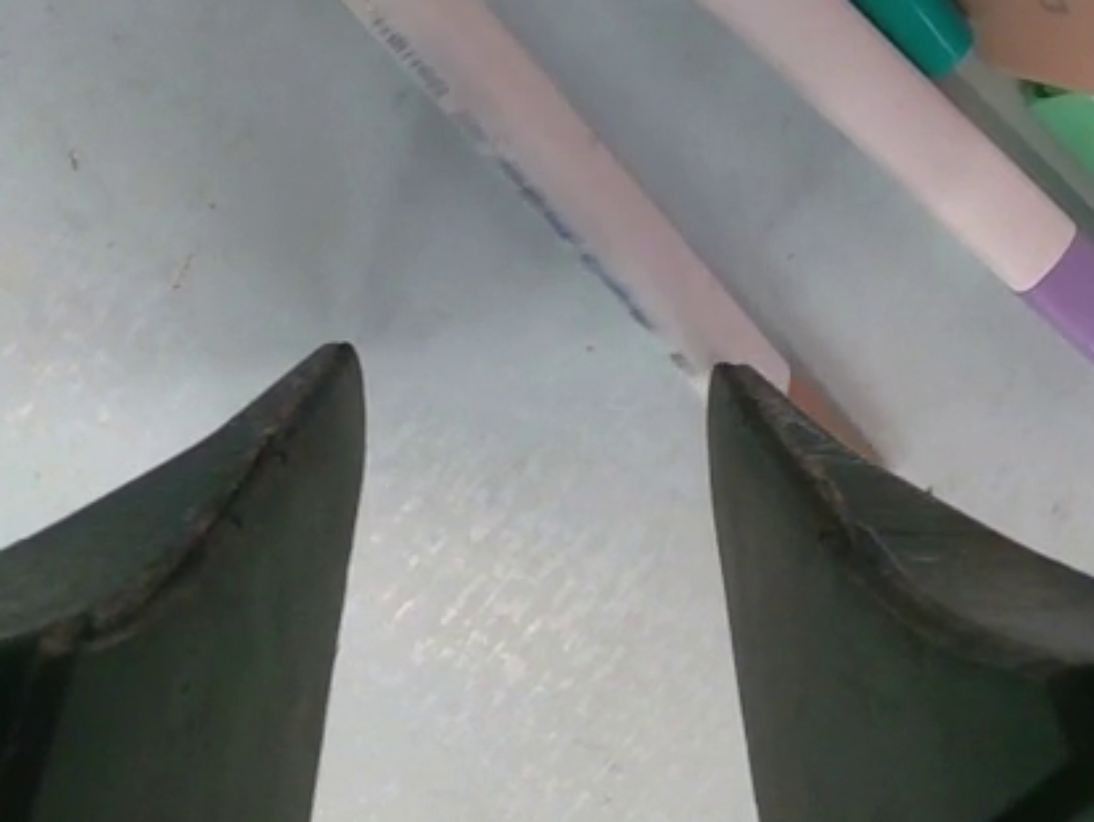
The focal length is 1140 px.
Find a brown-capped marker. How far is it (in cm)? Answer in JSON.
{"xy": [524, 122], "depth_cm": 14.6}
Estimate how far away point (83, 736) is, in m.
0.064
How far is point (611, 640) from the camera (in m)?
0.177
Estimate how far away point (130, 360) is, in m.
0.152
